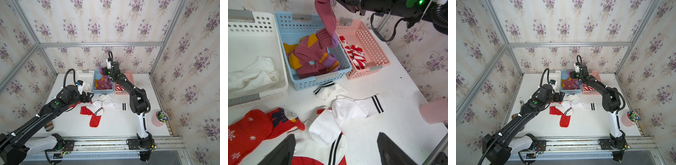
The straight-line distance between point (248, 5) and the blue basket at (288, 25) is 145 millimeters.
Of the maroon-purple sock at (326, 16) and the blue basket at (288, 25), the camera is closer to the maroon-purple sock.
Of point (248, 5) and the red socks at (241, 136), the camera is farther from point (248, 5).
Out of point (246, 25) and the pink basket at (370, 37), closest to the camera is point (246, 25).
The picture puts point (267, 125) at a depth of 251 millimeters.
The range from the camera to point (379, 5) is 188 millimeters.
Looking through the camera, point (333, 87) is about 363 millimeters away.
